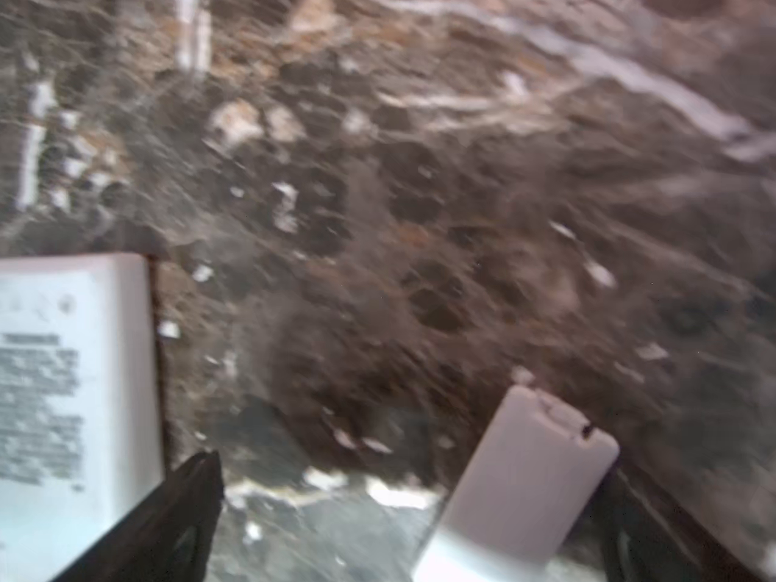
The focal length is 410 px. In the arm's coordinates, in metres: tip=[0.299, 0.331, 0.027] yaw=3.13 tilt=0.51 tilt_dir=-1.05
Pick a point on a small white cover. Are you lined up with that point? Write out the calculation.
Small white cover: pixel (520, 487)
Going straight down, the gripper lands at: (412, 444)
Error right in the image ≈ 0.027 m
Error up in the image ≈ 0.000 m
Image right, in the arm's axes = (cos(yaw), sin(yaw)) = (cos(3.13), sin(3.13)) = (-1.000, 0.012)
Image up, in the arm's axes = (-sin(yaw), cos(yaw)) = (-0.012, -1.000)
Move = error right × image right + error up × image up = 0.027 × (-1.000, 0.012) + 0.000 × (-0.012, -1.000) = (-0.027, 0.000) m
Target = tip + move = (0.299, 0.331) + (-0.027, 0.000) = (0.272, 0.331) m
Length of the move = √((-0.027)² + 0.000²) = 0.027 m
Lined up (within 0.02 m)? 0.027 ≥ 0.02, so no
